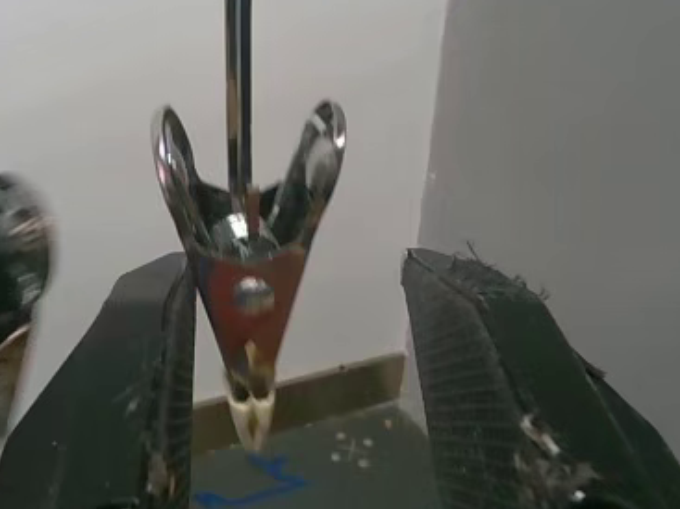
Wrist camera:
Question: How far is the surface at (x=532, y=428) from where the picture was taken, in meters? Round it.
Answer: 0.07 m

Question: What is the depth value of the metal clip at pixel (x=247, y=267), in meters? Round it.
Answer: 0.10 m

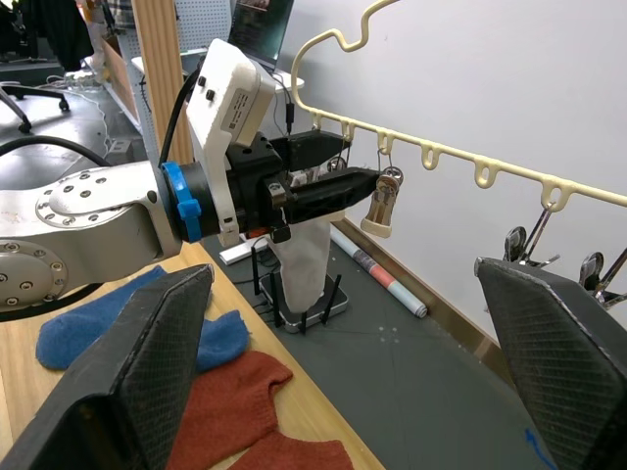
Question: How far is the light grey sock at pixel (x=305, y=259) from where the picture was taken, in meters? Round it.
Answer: 0.28 m

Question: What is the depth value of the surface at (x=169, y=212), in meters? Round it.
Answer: 0.22 m

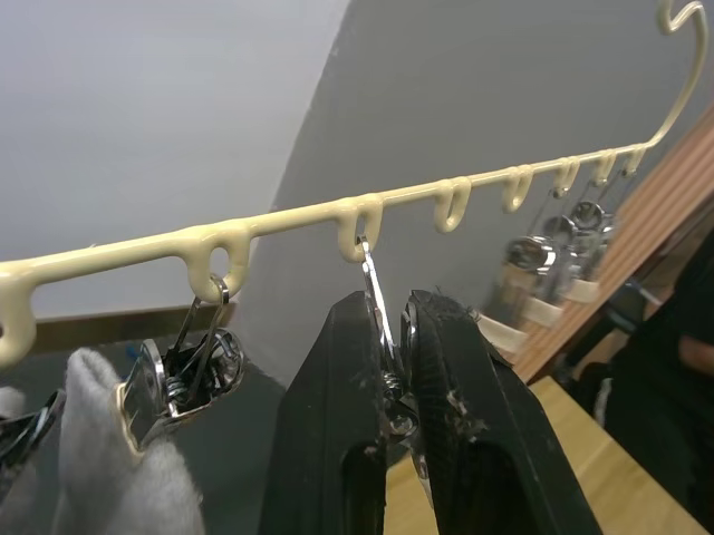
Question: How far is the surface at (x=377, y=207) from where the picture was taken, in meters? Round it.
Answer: 0.12 m

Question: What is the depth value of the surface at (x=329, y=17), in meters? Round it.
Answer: 0.86 m

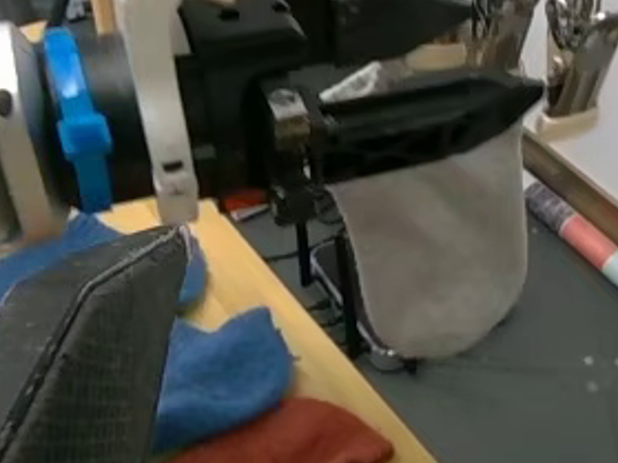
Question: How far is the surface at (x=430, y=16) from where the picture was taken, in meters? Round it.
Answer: 0.26 m

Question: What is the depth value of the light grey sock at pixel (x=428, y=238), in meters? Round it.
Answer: 0.28 m

